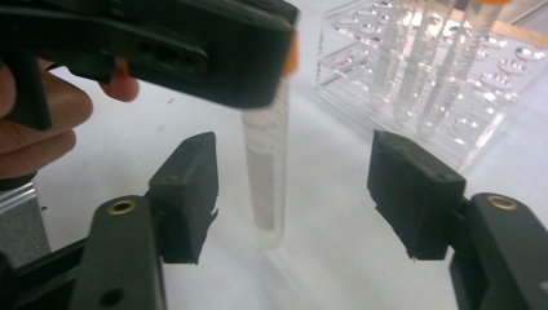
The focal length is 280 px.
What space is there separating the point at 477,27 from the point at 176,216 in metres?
0.19

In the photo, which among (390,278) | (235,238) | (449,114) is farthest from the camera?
(449,114)

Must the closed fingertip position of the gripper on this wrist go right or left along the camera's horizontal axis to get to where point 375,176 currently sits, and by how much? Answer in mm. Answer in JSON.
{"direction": "right", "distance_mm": 28}

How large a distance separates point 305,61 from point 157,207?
0.29 meters

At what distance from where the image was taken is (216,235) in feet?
0.60

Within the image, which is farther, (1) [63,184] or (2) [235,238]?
(1) [63,184]

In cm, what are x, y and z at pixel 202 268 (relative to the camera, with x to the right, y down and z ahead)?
(-4.3, 6.9, 17.1)

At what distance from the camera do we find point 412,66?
197 millimetres

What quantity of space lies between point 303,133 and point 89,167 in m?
0.18

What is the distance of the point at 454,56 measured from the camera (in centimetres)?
17.5

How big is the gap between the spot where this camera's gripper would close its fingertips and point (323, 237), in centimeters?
8.5

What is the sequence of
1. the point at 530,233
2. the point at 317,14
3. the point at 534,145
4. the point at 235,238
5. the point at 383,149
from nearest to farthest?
the point at 530,233 < the point at 383,149 < the point at 235,238 < the point at 534,145 < the point at 317,14

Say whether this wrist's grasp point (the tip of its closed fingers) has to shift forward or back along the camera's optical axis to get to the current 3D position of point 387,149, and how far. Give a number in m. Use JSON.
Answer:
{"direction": "back", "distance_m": 0.018}

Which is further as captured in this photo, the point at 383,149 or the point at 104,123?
the point at 104,123

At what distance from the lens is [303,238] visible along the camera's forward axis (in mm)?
181

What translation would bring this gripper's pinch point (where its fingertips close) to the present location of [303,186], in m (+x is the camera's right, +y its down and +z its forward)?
(0.013, 0.015, 0.096)

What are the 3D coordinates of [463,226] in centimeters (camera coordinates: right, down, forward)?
(5.0, 1.9, 7.3)

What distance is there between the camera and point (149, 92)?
0.29 m

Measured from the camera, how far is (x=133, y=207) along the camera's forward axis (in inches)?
2.77

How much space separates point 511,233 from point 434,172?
22 millimetres

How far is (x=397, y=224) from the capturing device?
91 millimetres

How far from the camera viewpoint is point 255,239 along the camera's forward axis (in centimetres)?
18.2

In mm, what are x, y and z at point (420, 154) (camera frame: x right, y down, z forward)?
(46, 0, 87)

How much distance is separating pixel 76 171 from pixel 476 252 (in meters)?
0.26

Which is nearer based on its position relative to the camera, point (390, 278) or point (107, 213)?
point (107, 213)

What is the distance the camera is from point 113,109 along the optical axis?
27.7 cm

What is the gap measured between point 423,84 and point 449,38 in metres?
0.03
